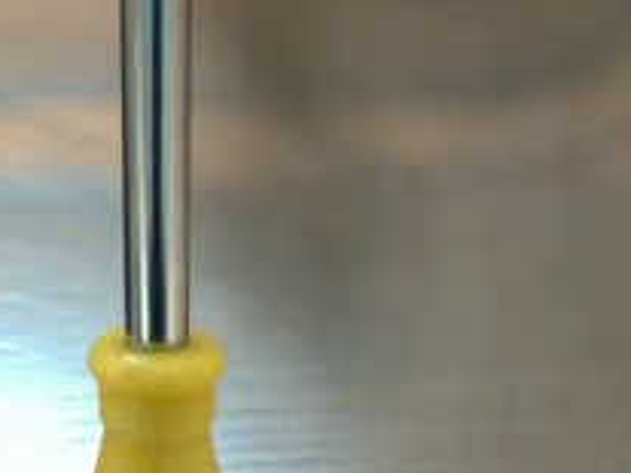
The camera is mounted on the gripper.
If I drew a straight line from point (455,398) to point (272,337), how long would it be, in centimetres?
4.0

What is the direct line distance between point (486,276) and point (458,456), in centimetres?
3.8

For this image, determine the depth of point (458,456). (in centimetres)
21.1

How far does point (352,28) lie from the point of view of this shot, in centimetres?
19.8

